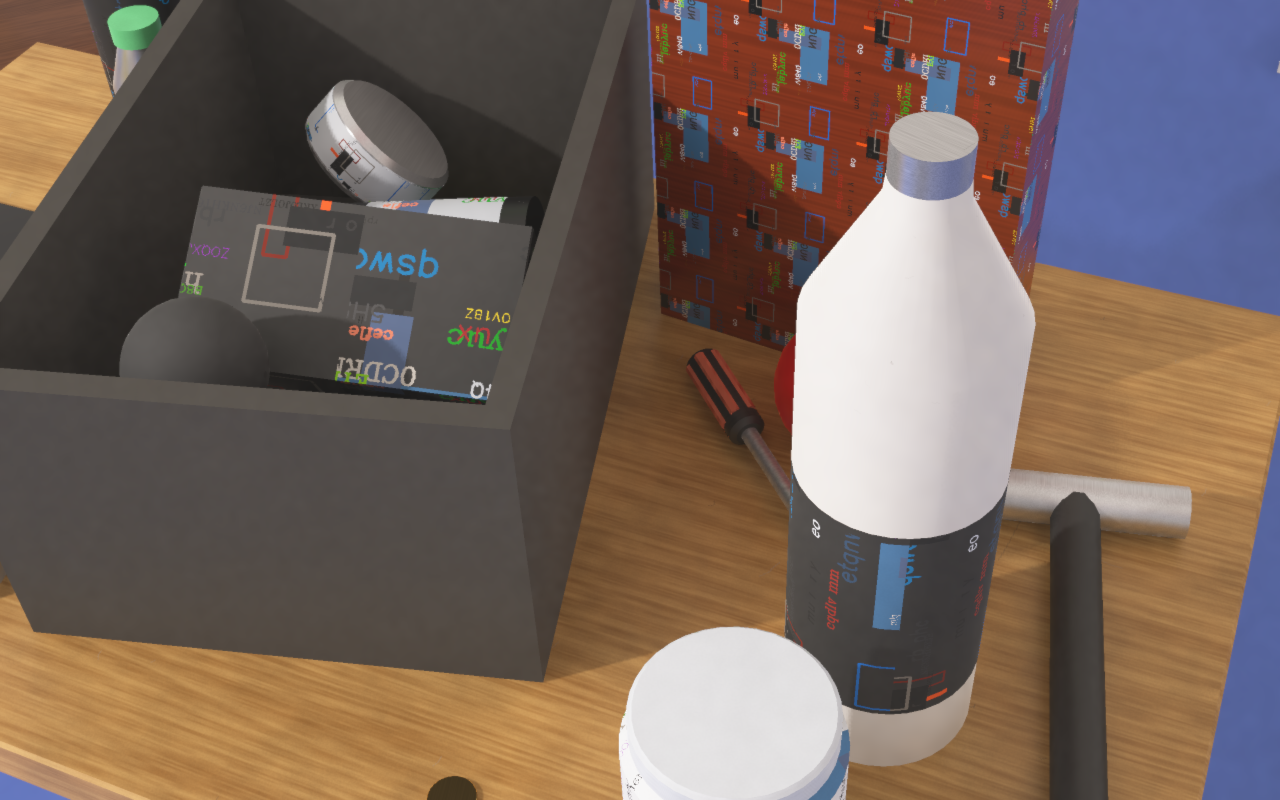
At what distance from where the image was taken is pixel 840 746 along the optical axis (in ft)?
1.98

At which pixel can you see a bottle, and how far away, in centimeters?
(905, 445), 58.7 centimeters

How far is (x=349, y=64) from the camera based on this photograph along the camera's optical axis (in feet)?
3.23

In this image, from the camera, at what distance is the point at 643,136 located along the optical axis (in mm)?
966

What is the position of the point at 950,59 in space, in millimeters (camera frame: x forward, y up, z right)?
(754, 160, 146)

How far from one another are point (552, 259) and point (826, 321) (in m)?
0.19

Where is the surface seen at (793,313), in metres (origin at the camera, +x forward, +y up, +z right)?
(0.909, 0.049, 0.087)

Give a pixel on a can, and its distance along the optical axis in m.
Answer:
(375, 145), 0.913 m

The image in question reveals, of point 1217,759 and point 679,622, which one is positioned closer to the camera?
point 679,622

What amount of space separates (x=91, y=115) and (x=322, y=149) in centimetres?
31.1

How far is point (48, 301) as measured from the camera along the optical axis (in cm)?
76.7

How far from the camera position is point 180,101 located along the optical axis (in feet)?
2.94

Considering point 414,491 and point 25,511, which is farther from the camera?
point 25,511

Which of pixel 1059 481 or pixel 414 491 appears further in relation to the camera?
pixel 1059 481

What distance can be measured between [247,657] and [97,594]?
0.08m

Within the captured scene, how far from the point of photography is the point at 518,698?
2.503 feet

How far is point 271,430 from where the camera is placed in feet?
2.21

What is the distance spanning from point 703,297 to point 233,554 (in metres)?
0.33

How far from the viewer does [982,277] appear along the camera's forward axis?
56.3 centimetres
